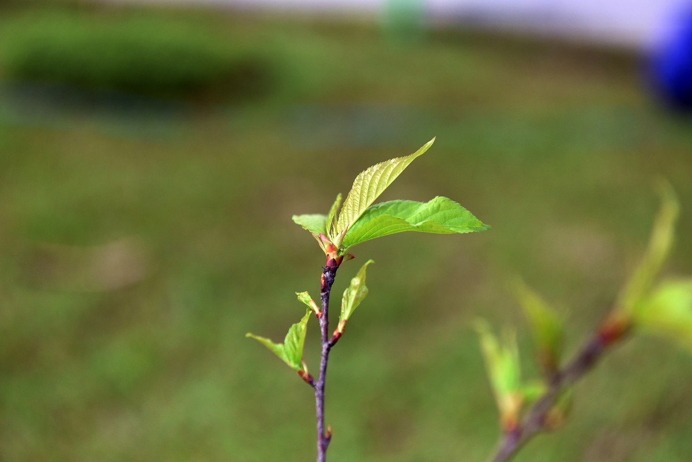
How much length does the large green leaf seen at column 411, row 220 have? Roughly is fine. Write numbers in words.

Two inches.

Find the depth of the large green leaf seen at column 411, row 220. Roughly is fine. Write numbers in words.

Thirteen inches.

